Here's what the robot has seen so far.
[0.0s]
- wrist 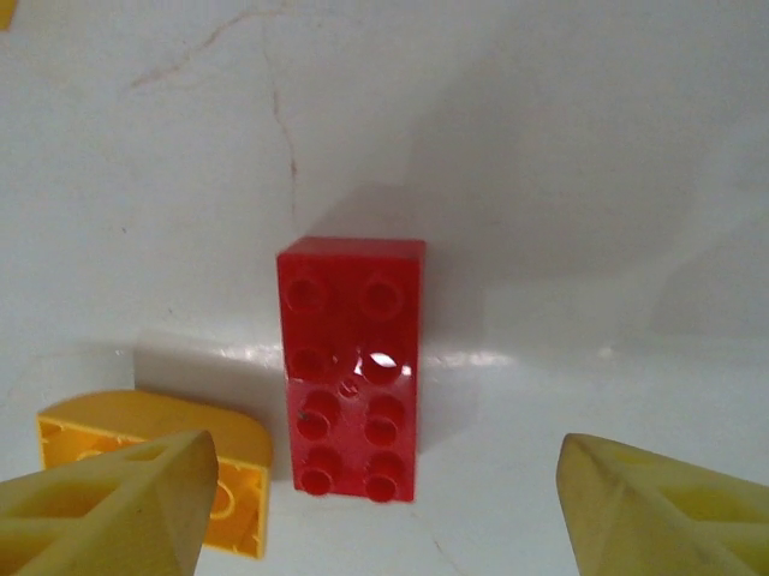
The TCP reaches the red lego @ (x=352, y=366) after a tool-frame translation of 8 millimetres left, 9 millimetres up and 18 millimetres forward.
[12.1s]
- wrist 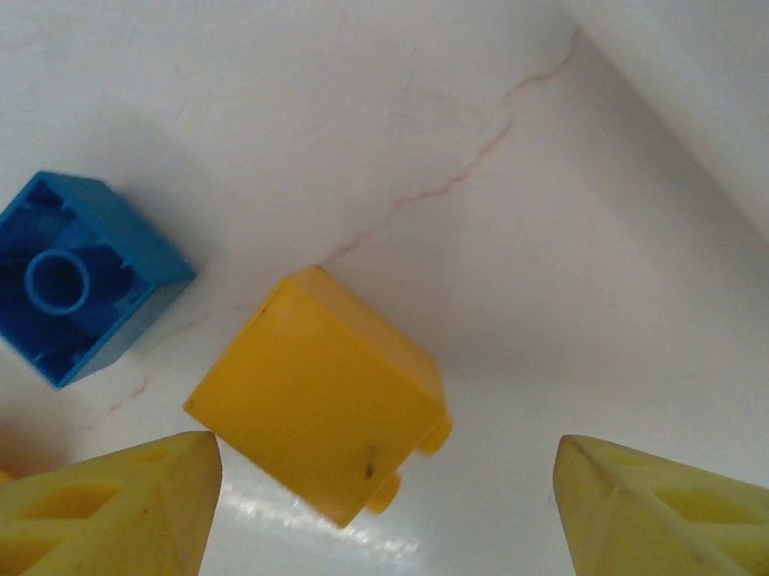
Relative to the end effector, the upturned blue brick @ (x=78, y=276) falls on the left.
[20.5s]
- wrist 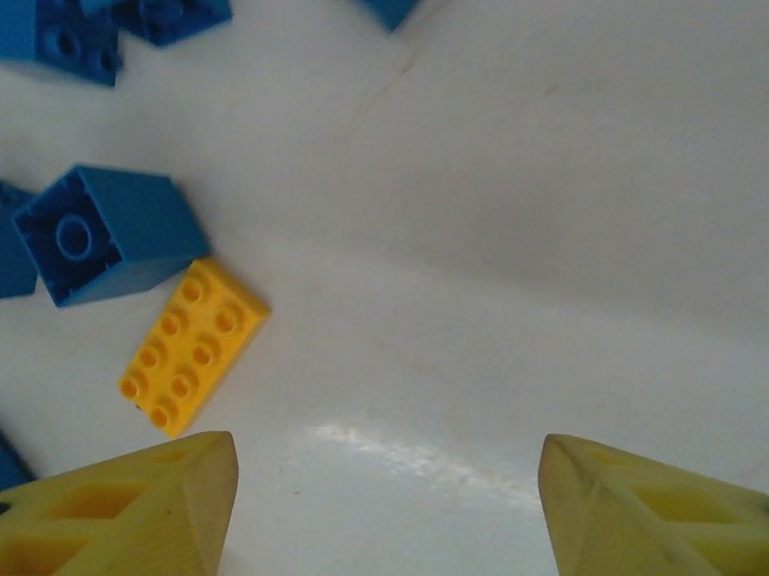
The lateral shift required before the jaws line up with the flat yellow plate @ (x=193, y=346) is 70 millimetres left.
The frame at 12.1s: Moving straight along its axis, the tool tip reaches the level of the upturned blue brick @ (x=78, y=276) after 20 millimetres.
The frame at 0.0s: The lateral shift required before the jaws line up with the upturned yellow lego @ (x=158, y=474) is 36 millimetres left.
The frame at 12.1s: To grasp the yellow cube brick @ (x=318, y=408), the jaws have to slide left.
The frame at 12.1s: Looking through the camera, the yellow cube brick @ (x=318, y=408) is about 85 millimetres away.
